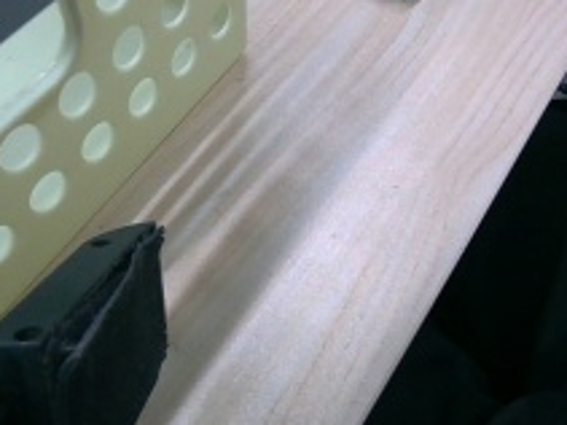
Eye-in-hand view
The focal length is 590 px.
pale yellow perforated basket position in the image = x=44, y=133
